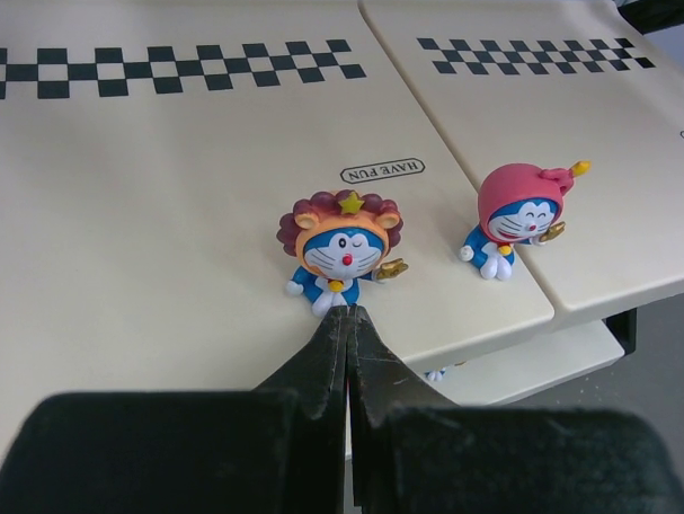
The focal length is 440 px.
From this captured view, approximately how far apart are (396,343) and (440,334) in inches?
0.68

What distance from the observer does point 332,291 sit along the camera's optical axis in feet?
0.499

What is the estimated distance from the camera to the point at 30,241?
154 mm

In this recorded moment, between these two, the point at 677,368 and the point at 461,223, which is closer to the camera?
the point at 461,223

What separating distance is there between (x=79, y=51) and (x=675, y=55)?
407 millimetres

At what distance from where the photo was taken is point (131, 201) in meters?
0.172

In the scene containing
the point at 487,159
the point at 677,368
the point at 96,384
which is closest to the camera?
the point at 96,384

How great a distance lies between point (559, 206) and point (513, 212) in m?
0.018

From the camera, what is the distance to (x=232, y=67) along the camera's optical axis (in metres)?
0.231

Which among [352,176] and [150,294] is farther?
[352,176]

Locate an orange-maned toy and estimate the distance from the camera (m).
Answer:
(342, 251), 0.133 m

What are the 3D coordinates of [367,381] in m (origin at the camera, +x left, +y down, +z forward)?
(-0.005, 0.024, 0.084)

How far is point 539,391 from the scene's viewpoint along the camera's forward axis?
393 millimetres

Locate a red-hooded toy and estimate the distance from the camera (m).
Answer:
(517, 215), 0.150 m

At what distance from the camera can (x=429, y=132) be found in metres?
0.226

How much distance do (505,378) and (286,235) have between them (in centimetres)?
31.0

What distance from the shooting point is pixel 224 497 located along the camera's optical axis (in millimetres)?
30

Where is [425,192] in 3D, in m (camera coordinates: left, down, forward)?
(-0.038, -0.029, 0.200)

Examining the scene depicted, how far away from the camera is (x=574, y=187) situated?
0.221 metres
